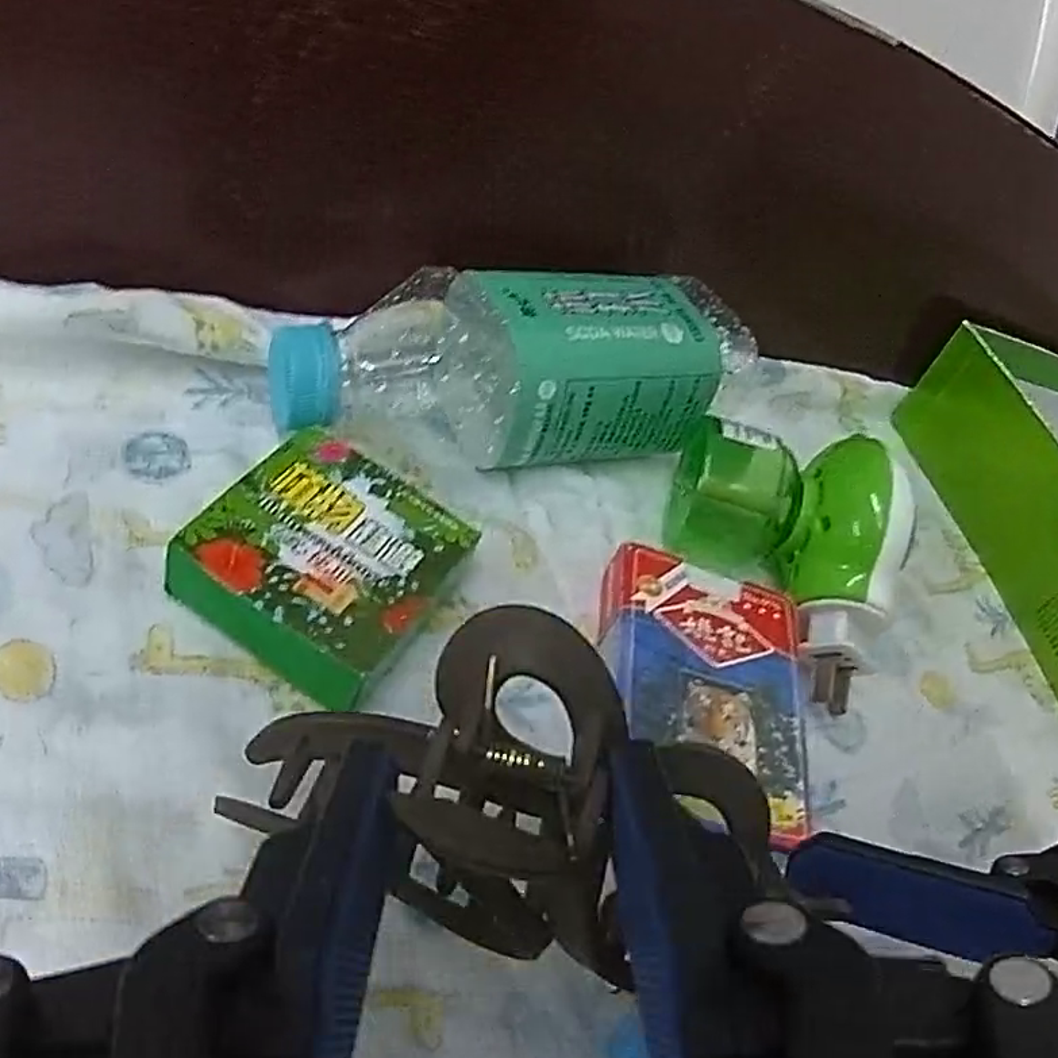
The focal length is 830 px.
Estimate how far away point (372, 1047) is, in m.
0.14
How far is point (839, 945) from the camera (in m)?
0.07
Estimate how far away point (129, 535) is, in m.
0.20
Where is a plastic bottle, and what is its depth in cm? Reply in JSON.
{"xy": [542, 365], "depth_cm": 22.5}
